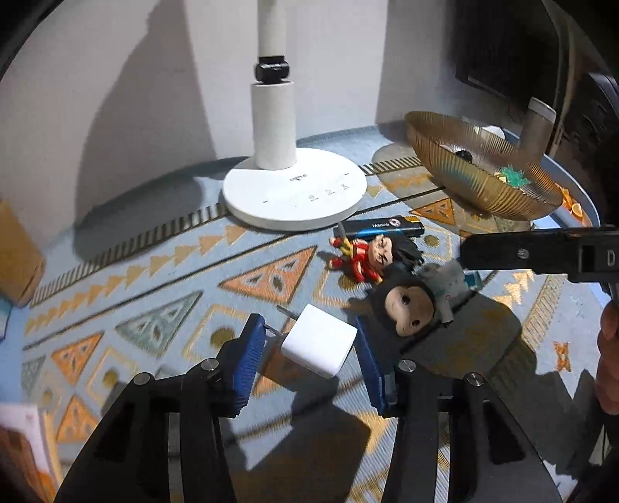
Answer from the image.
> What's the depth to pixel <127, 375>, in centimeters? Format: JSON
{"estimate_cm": 11.7}
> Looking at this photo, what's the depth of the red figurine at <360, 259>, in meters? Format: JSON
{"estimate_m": 0.170}
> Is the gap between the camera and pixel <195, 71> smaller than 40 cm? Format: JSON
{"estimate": true}
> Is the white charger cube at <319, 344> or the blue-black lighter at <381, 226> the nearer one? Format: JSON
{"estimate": "white charger cube"}
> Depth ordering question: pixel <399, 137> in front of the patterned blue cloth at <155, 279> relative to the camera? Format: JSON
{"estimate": false}
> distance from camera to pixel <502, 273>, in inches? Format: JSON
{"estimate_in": 7.0}
